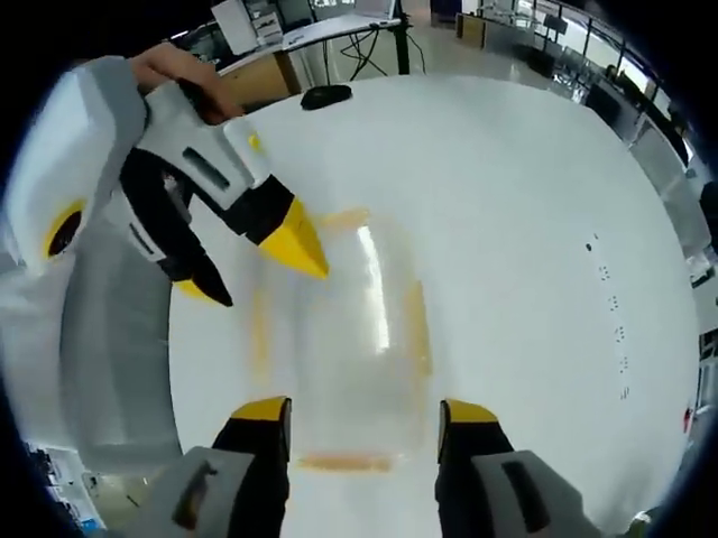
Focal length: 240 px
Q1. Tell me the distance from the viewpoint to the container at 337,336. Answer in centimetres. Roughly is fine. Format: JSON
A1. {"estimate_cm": 22}

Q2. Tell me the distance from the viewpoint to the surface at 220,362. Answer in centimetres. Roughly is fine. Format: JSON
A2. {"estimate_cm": 23}

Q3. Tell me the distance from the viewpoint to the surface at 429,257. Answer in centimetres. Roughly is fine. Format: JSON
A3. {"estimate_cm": 23}

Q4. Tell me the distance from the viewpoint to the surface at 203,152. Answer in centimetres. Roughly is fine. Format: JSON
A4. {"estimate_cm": 6}

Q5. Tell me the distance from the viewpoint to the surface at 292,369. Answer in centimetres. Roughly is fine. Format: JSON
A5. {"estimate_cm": 21}

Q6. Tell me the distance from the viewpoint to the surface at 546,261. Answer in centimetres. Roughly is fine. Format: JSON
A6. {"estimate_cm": 21}

